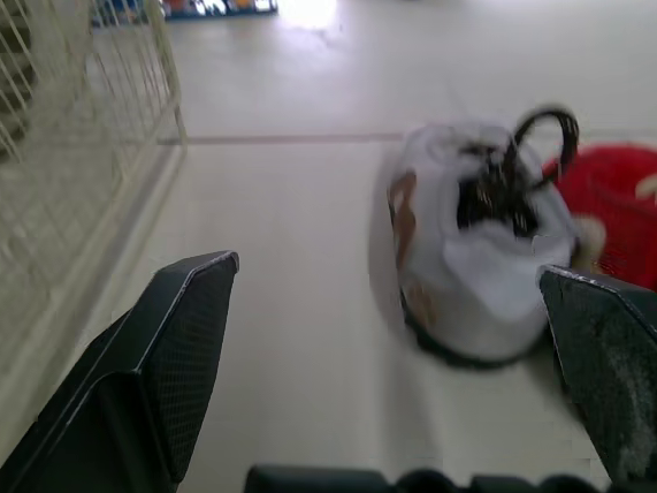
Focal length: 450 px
How far back from the lens is pixel (x=615, y=417)?
(a) 0.037m
(b) 0.019m
(c) 0.137m
(d) 0.071m
Answer: d
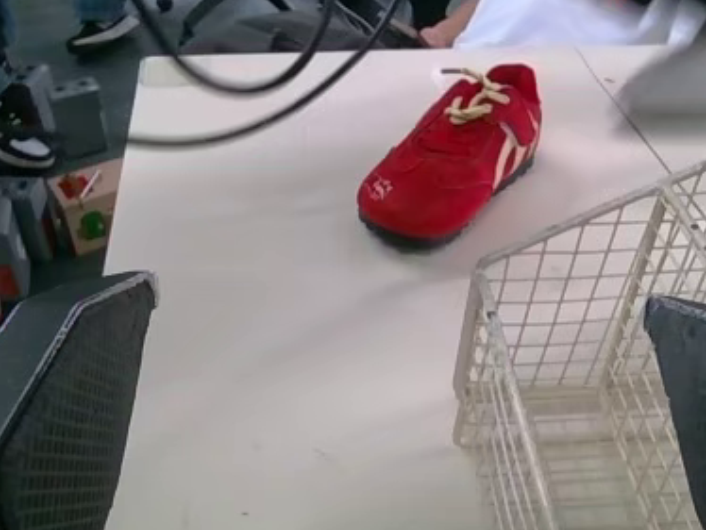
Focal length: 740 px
How far back from the lens is pixel (x=29, y=206)?
(a) 1.184m
(b) 0.553m
(c) 0.258m
(d) 2.535m
Answer: a
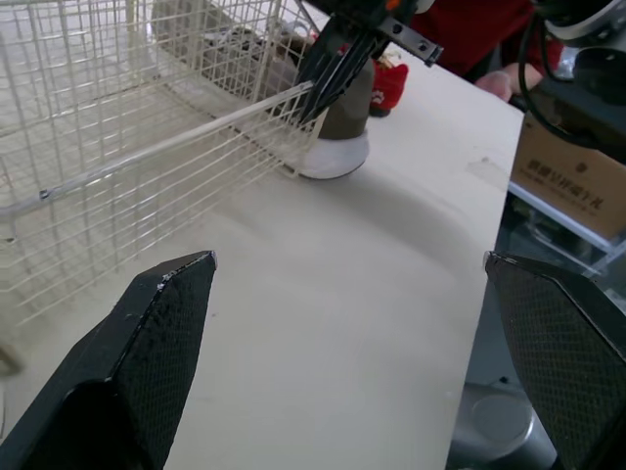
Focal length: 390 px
How far back from the lens is pixel (x=184, y=100)?
(a) 0.616m
(b) 0.365m
Answer: b
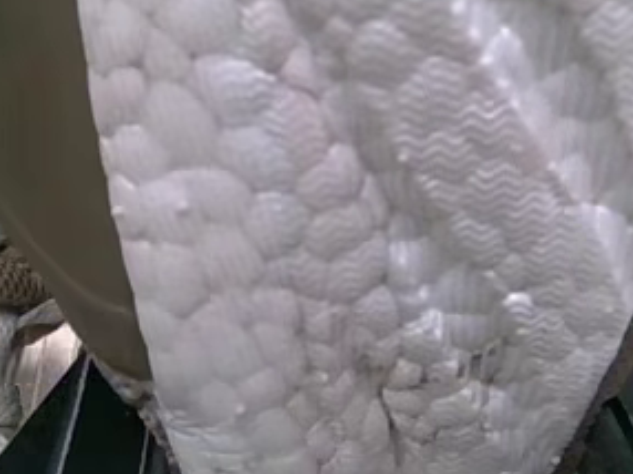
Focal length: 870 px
How far back from the lens is pixel (x=299, y=317)?
(a) 0.043m
(b) 0.062m
Answer: b
